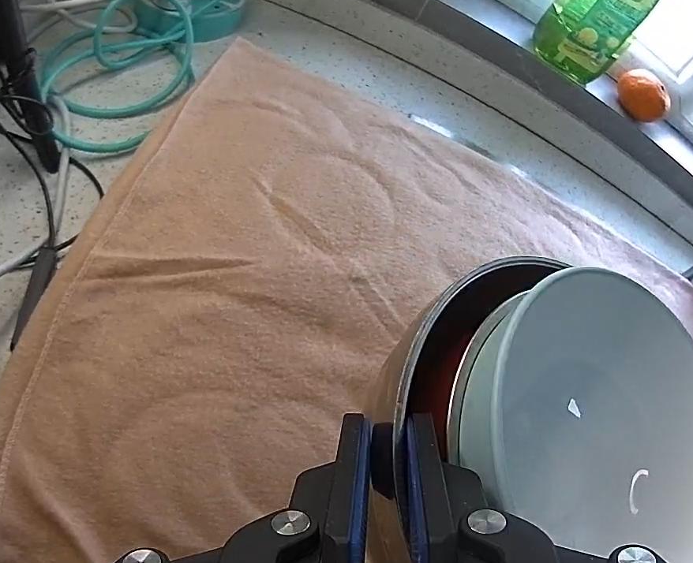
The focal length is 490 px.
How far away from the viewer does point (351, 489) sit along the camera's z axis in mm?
88

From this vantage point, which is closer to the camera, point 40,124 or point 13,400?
point 13,400

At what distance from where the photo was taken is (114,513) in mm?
191

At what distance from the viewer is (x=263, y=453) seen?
23.2 cm

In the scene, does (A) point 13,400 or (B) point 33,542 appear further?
(A) point 13,400

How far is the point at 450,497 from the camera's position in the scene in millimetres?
86

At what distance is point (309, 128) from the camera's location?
1.164 feet

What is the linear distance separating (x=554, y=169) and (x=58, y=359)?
1.744 ft

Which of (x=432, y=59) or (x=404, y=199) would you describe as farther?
(x=432, y=59)

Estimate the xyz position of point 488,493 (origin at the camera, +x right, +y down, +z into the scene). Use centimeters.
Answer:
(3.1, 4.8, 9.9)

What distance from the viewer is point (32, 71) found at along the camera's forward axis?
0.248 m

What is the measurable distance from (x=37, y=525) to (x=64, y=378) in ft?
0.246

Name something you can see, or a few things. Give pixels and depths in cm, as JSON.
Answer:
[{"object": "nested bowls", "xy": [595, 417], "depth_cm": 14.5}, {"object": "towel", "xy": [238, 282], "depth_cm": 27.2}]

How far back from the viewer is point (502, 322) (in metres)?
0.121

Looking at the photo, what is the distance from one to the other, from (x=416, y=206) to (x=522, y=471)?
252 mm

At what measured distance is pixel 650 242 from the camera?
550 mm

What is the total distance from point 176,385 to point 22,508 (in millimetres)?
104

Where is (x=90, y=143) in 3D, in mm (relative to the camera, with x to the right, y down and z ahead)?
(-194, -105, 321)
